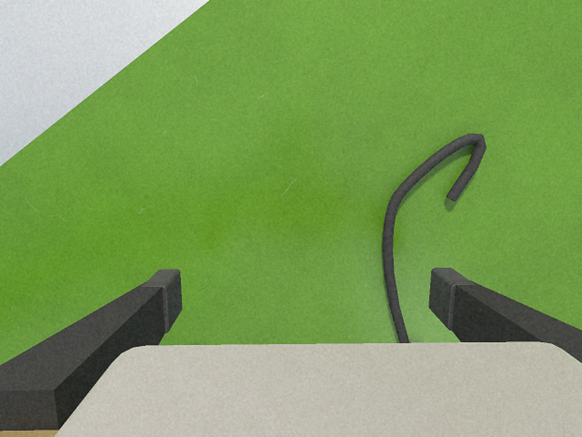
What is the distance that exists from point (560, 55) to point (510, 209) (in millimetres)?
73

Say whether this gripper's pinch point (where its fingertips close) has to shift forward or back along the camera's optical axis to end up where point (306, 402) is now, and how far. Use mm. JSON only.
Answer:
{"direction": "back", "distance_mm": 110}

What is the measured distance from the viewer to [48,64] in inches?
6.91

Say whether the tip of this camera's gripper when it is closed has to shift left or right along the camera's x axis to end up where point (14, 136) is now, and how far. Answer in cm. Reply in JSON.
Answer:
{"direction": "left", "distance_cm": 13.9}

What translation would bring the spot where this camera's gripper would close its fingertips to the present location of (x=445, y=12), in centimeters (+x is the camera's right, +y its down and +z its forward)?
(6.3, -12.1, 1.4)

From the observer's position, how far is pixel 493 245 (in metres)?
0.192

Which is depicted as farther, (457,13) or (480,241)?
(480,241)

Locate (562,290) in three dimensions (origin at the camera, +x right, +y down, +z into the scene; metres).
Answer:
(0.141, 0.037, 0.197)

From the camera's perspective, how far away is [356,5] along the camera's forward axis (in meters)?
0.170

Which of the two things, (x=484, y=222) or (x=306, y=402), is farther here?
(x=484, y=222)

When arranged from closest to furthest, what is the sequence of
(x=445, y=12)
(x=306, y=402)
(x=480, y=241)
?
(x=306, y=402), (x=445, y=12), (x=480, y=241)

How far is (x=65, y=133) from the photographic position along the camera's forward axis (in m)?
0.181

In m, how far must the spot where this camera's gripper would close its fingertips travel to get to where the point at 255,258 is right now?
0.046

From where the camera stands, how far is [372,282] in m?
0.196

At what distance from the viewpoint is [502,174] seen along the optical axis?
0.185 m

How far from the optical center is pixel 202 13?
170 mm

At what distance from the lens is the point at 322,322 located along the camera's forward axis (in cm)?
20.1

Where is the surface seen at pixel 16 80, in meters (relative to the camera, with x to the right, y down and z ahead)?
(-0.128, -0.064, 0.177)

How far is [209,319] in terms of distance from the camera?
201 mm

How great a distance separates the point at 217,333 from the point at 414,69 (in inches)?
6.44

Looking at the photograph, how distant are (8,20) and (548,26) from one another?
0.800 ft

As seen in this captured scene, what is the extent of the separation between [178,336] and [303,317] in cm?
6.7

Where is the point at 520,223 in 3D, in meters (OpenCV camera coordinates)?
(0.115, 0.002, 0.190)

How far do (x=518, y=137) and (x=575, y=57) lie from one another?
41mm

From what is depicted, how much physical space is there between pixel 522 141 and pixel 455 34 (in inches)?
2.36

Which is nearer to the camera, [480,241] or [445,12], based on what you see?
[445,12]

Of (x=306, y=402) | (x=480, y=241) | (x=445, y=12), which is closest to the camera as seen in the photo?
(x=306, y=402)
